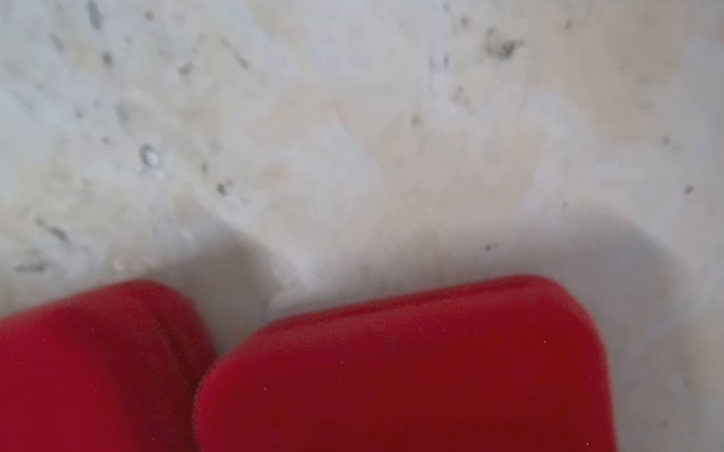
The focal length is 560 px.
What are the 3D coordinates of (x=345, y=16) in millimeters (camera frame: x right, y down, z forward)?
(-1, -26, 84)

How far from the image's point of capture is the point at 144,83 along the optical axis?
0.092 metres

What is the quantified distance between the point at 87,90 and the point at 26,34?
10 millimetres

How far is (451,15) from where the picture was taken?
0.263 ft

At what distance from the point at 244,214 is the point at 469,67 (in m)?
0.039

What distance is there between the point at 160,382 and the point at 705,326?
7.9 centimetres

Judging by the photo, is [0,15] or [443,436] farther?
[0,15]

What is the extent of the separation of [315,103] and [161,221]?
0.096 ft

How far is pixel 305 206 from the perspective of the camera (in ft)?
0.289

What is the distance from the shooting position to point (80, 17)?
9.3 centimetres

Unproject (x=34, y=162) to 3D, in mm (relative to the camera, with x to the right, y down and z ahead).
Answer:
(-47, -8, 97)

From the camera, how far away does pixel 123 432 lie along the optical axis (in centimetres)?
7.7

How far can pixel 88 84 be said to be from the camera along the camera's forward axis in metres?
0.094

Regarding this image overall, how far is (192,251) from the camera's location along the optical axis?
93 millimetres

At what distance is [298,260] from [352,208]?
0.45 inches

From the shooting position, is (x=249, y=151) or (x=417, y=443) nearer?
(x=417, y=443)

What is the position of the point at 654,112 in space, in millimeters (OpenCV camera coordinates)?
(41, -15, 75)

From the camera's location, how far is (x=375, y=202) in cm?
8.6

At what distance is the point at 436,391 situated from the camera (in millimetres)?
67

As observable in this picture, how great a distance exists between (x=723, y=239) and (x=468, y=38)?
1.78 inches
